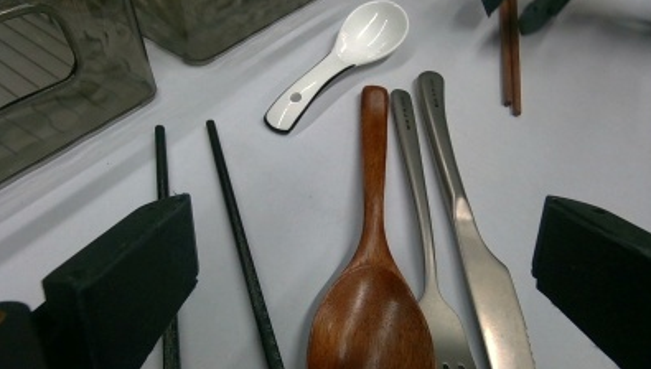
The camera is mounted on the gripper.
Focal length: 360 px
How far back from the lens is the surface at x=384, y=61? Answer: Approx. 9.6 inches
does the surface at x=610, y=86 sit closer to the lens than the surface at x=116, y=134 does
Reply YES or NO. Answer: NO
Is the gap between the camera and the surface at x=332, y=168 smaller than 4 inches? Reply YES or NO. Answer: NO
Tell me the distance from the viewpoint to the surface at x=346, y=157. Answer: Approx. 7.3 inches
